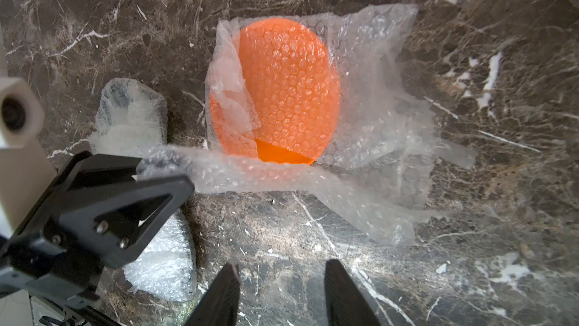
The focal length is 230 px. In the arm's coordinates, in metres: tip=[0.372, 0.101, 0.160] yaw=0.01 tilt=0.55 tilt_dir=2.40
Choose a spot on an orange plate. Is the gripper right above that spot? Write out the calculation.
Orange plate: pixel (290, 74)
Going straight down, the gripper lands at: (343, 183)
Gap right in the image ≈ -0.052 m
Gap up in the image ≈ 0.103 m
Image right, in the arm's axes = (cos(yaw), sin(yaw)) = (cos(0.01), sin(0.01)) = (1.000, 0.010)
Image up, in the arm's axes = (-sin(yaw), cos(yaw)) = (-0.010, 1.000)
Move = gap right · image right + gap up · image up = -0.052 · (1.000, 0.010) + 0.103 · (-0.010, 1.000) = (-0.053, 0.102) m
Target = tip + move = (0.372, 0.101) + (-0.053, 0.102) = (0.319, 0.203) m
Length of the move = √((-0.053)² + 0.102²) = 0.115 m
Lined up (within 0.02 m)? 0.115 ≥ 0.02, so no
